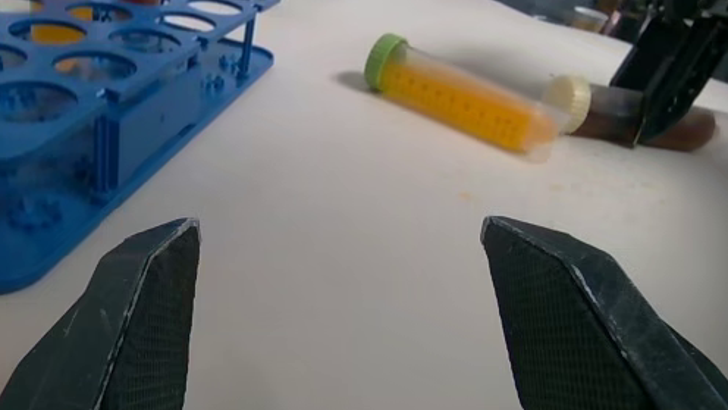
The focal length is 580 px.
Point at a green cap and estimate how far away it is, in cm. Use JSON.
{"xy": [383, 49], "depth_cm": 33.8}
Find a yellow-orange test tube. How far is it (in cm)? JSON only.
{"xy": [413, 78], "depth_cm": 33.3}
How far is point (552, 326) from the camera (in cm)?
7.8
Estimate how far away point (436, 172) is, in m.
0.274
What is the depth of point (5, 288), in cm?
15.7
